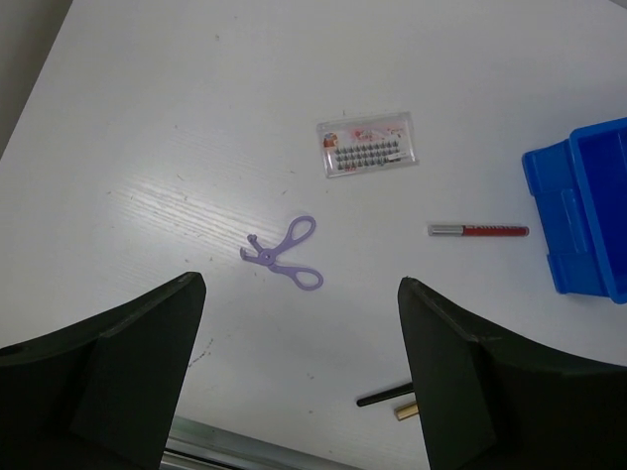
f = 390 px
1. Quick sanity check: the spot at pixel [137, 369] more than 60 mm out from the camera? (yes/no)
yes
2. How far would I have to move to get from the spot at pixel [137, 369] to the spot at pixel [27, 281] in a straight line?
roughly 396 mm
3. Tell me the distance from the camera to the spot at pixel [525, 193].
roughly 502 mm
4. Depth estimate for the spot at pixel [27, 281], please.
roughly 400 mm
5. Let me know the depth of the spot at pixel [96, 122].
roughly 421 mm
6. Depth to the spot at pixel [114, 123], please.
roughly 424 mm
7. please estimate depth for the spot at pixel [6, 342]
roughly 394 mm
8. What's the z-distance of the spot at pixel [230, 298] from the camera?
roughly 433 mm
